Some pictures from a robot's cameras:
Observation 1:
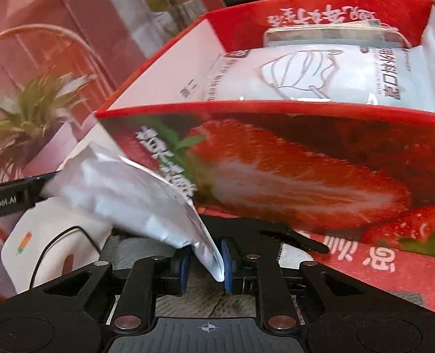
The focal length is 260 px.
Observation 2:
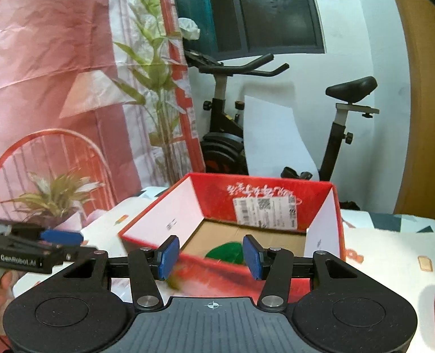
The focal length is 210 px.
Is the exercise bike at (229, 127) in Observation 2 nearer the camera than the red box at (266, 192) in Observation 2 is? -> no
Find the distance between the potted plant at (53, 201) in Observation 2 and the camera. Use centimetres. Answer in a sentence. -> From where the picture was taken, the potted plant at (53, 201) in Observation 2 is about 43.7 cm away.
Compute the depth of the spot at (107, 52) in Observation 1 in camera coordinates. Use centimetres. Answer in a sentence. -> The estimated depth of the spot at (107, 52) in Observation 1 from the camera is 51.4 cm.
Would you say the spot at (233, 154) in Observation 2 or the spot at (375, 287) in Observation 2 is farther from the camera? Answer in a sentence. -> Depth comparison of the spot at (233, 154) in Observation 2 and the spot at (375, 287) in Observation 2: the farther is the spot at (233, 154) in Observation 2.
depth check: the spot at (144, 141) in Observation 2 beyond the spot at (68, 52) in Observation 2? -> yes
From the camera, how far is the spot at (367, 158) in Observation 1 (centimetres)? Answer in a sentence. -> The spot at (367, 158) in Observation 1 lies at roughly 11.5 cm from the camera.
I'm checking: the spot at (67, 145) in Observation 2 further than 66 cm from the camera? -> no
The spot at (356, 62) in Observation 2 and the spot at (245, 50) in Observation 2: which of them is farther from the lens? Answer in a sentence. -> Of the spot at (356, 62) in Observation 2 and the spot at (245, 50) in Observation 2, the one sitting further away is the spot at (245, 50) in Observation 2.
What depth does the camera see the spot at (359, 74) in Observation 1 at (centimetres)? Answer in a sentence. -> The range from the camera to the spot at (359, 74) in Observation 1 is 19.6 cm.
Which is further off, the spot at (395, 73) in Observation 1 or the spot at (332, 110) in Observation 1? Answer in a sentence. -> Checking the spot at (395, 73) in Observation 1 against the spot at (332, 110) in Observation 1, the farther from the camera turns out to be the spot at (395, 73) in Observation 1.
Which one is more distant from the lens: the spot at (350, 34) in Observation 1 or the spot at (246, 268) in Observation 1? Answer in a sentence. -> Of the spot at (350, 34) in Observation 1 and the spot at (246, 268) in Observation 1, the more distant from the viewpoint is the spot at (350, 34) in Observation 1.
